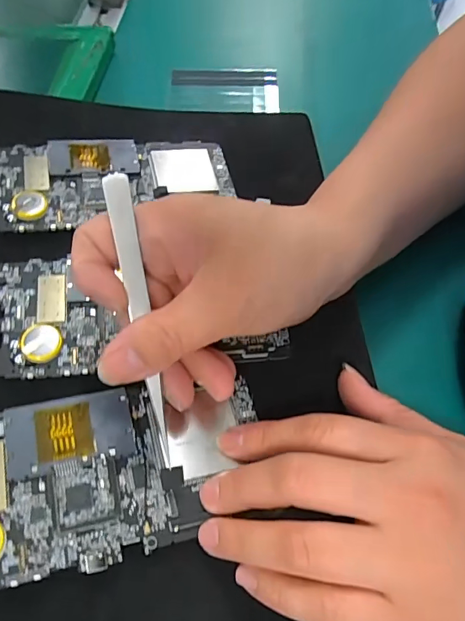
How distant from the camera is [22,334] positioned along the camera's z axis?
21.3cm

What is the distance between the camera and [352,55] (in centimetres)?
135.4

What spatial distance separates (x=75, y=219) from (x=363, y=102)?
1471 millimetres

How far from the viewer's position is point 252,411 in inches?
8.61

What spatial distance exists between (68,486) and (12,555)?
0.110 feet

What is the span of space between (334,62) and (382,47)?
6.07 inches

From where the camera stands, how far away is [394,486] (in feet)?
0.514

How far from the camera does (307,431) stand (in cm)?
18.3

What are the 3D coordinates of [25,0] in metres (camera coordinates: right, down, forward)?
(-0.561, -0.827, 1.165)

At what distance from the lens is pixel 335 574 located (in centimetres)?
14.8

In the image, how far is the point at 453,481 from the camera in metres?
0.158

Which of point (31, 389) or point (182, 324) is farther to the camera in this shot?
point (31, 389)

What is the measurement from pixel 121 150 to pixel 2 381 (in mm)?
173

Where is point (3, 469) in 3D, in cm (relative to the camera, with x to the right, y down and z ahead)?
(-10.1, 7.0, 17.7)

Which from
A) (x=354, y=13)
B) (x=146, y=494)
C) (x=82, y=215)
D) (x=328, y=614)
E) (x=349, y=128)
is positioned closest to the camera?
(x=328, y=614)

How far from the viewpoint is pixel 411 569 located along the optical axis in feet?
0.487

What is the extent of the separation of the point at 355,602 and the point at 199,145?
28.0cm

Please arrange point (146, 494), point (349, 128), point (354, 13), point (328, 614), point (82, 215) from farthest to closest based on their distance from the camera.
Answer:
point (349, 128), point (354, 13), point (82, 215), point (146, 494), point (328, 614)

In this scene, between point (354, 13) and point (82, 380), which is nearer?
point (82, 380)

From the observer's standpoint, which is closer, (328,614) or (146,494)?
(328,614)

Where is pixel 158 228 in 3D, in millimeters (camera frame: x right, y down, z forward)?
(-31, -32, 174)

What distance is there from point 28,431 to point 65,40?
37.0 cm

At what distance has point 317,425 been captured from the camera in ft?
0.600
